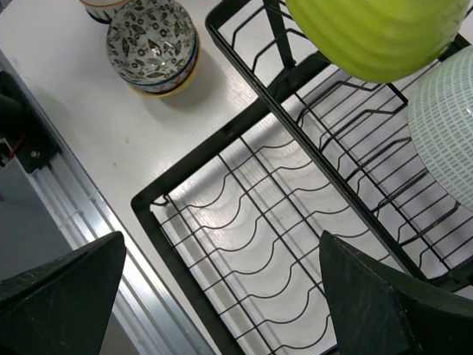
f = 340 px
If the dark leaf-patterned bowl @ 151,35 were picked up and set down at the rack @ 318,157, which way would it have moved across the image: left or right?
Right

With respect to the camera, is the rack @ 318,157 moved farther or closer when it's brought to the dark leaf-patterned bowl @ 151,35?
Farther

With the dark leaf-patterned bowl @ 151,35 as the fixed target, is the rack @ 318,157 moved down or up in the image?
Up

